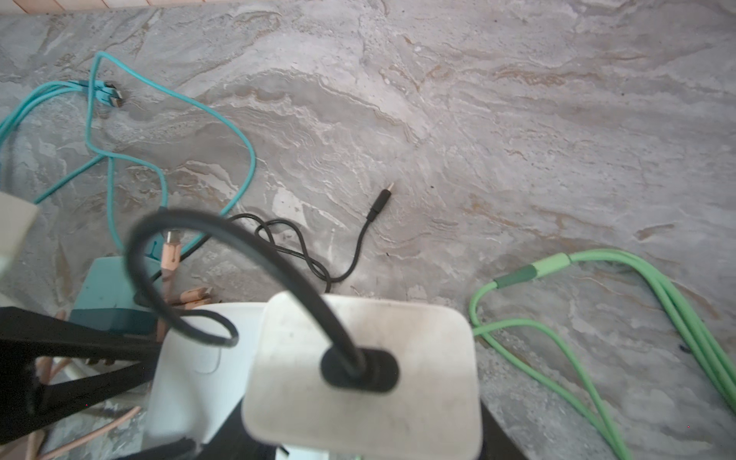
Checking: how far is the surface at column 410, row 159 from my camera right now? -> 19.4 centimetres
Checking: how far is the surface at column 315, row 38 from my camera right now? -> 24.6 centimetres
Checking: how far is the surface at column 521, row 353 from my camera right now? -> 14.7 centimetres
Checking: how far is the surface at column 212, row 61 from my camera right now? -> 25.5 centimetres
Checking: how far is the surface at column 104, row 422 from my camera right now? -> 16.4 centimetres
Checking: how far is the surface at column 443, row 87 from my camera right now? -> 21.0 centimetres
